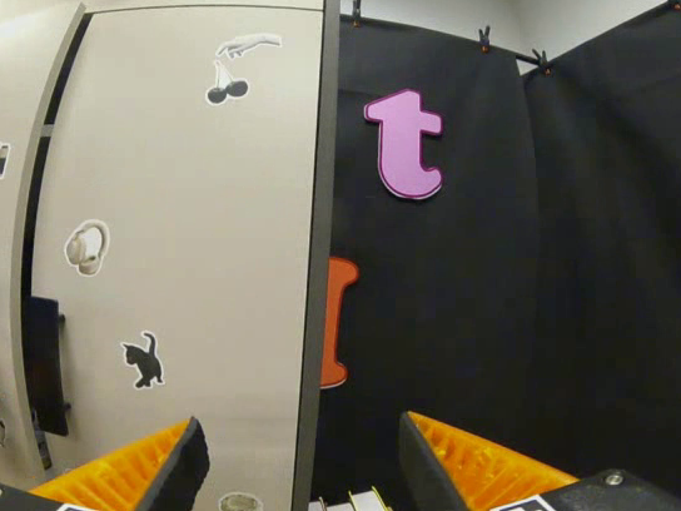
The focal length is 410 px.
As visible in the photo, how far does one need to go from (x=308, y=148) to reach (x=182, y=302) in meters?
0.134

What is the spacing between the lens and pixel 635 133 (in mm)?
662

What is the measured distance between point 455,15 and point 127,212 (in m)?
1.572

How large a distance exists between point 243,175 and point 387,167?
2.043 feet

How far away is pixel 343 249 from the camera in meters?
0.795

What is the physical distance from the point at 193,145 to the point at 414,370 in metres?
0.719

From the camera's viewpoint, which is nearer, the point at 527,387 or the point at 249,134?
the point at 249,134

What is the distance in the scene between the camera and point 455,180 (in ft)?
2.796

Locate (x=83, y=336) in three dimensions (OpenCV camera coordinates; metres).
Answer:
(-0.161, 0.061, 0.213)

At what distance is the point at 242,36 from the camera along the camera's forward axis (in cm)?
24.7

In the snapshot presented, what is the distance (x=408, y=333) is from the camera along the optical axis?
2.659 feet

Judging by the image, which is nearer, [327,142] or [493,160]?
[327,142]

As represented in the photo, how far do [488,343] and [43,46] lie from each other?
3.091ft

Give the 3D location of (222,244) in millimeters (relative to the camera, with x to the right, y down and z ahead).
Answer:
(-70, -7, 232)

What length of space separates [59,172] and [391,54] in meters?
0.856

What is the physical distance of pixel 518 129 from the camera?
2.953 feet

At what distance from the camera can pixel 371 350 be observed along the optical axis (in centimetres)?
79.4

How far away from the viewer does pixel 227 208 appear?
0.234m

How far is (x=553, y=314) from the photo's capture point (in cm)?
84.9

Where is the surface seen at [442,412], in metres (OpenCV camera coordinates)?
(0.232, 0.393, 0.811)
